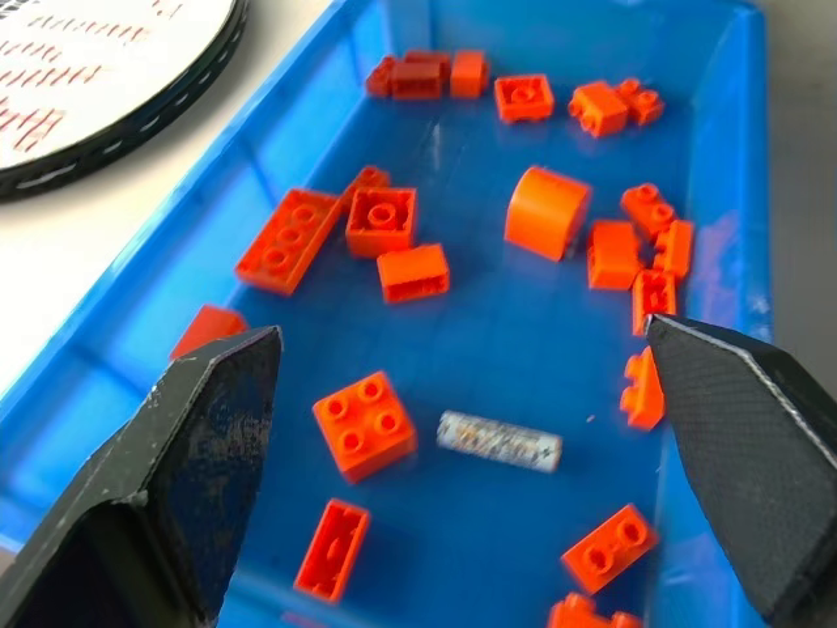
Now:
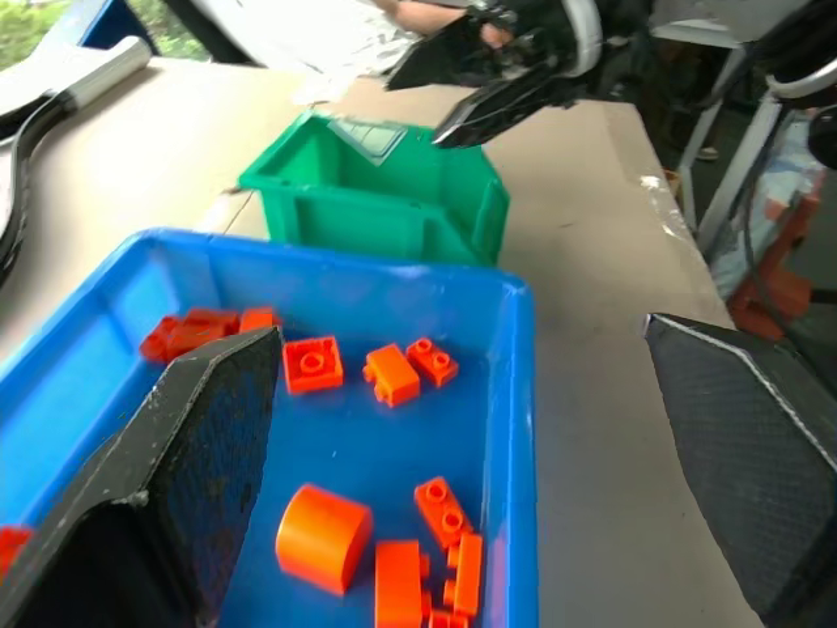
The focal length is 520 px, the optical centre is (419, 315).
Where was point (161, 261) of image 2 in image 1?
[381, 4]
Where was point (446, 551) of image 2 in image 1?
[655, 235]
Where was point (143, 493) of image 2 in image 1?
on the gripper
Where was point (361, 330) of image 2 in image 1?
[569, 71]
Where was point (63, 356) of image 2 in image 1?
[319, 66]
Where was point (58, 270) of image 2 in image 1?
[279, 30]
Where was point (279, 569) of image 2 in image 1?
[503, 242]
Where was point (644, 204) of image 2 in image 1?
out of view
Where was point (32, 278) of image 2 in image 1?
[259, 36]
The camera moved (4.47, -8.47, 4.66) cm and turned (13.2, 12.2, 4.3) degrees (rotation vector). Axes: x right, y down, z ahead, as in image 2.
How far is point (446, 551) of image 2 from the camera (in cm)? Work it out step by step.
Match in image 1: (655, 235)
Lens distortion: small
Without the rotation = (655, 235) rotated by (-13.2, -12.2, -4.3) degrees = (528, 345)
Shift in y = 345 - 551 = -206 px
Pixels from centre = 345 - 315 = 30 px
Depth = (focal length * move down - pixels from centre * move ahead) / shift = (520 * (-8.47) - 30 * 4.66) / (-206) = (-4404.4 - 139.8) / (-206) = -4544.2 / (-206) = 22.1 cm
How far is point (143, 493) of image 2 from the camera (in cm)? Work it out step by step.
Match in image 1: it moves with the camera, so can't triangulate
Depth by eye ≈ 5.5 cm
